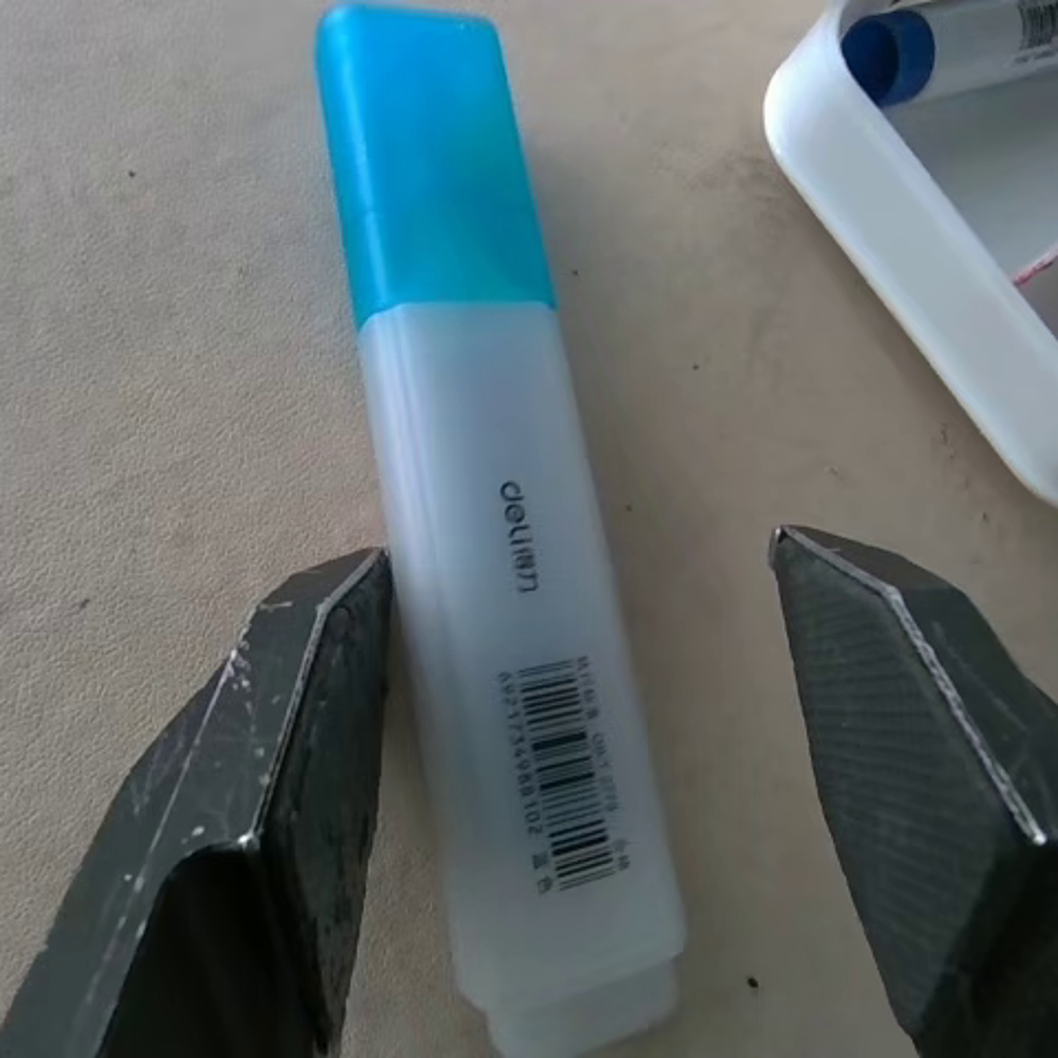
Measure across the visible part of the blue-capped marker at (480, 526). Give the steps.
Actual size ≈ 2.4 cm
Edges: (392, 541), (598, 508)
Size in pixels = √((598 − 392)² + (541 − 508)²) = 209 px
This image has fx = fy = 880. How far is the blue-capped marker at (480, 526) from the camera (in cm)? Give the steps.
Distance from the camera = focal length × actual size / size in pixels = 880 × 2.4 / 209 = 10.1 cm
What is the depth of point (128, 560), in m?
0.10
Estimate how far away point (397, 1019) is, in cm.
9.3
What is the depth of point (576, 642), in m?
0.10
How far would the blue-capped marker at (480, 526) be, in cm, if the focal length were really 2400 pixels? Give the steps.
Distance from the camera = focal length × actual size / size in pixels = 2400 × 2.4 / 209 = 27.6 cm
